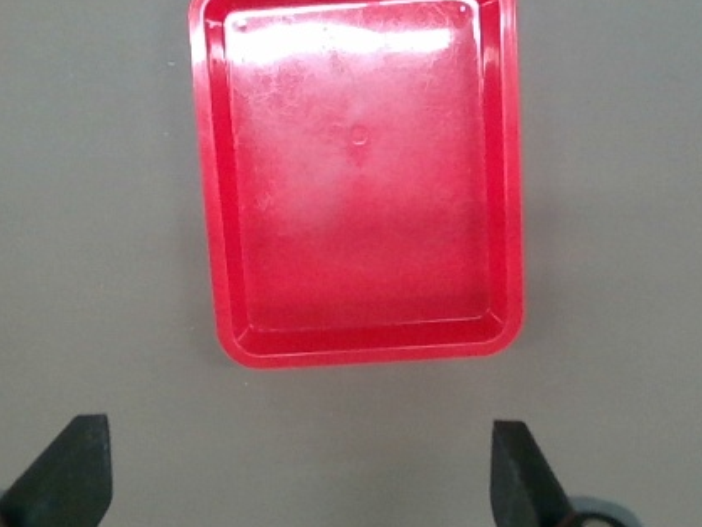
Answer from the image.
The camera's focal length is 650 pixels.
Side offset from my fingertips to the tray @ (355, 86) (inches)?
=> Estimate: 0.7in right.
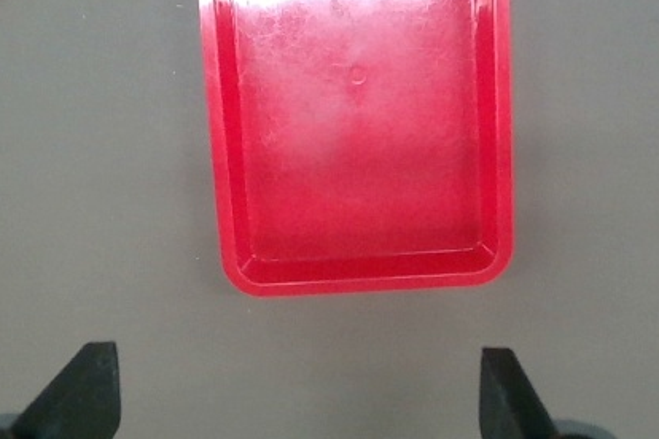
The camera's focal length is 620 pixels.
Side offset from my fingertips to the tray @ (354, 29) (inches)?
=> Estimate: 0.9in right.
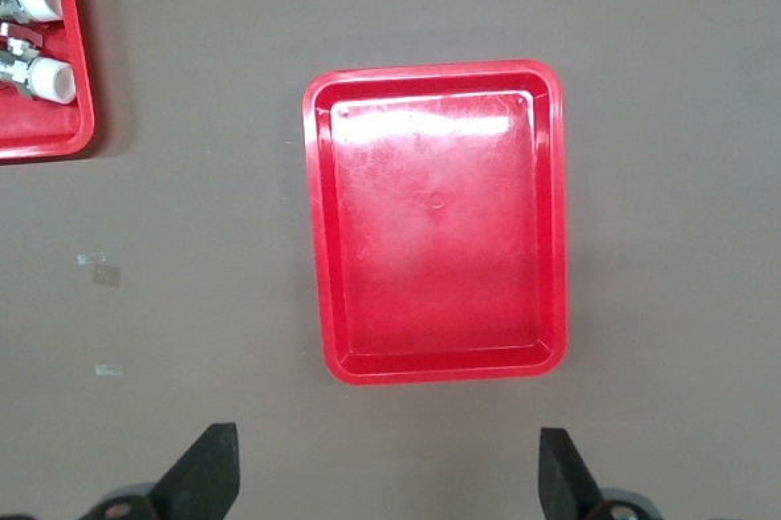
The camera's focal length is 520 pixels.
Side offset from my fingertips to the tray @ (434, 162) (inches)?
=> Estimate: 0.9in right.
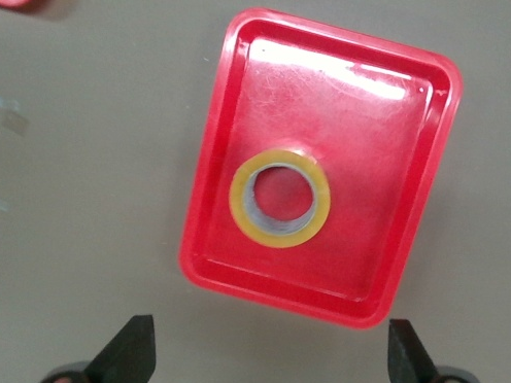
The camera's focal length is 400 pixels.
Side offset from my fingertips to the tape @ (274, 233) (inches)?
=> Estimate: 0.7in left.
